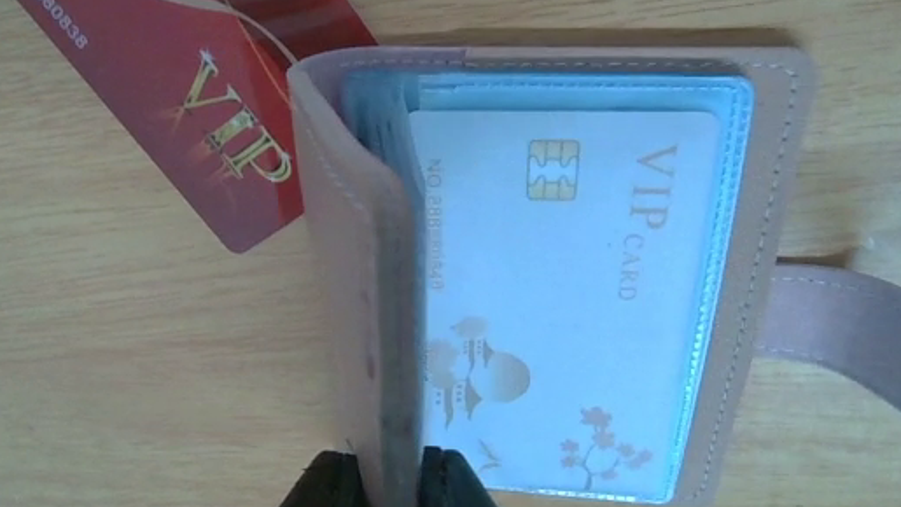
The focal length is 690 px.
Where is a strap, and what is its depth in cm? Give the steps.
Location: (854, 324)
Edges: (852, 379), (899, 287)
Size in pixels = sqrt((899 - 852)^2 + (379 - 287)^2) = 103 px
Physical size ≈ 2.0 cm
Distance from the camera = focal length * physical size / size in pixels = 690 * 2.0 / 103 = 13.4 cm
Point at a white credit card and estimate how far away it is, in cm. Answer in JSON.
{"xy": [571, 219], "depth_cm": 12.5}
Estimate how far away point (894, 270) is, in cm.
12.9
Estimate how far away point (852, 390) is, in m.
0.142
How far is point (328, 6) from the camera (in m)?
0.124
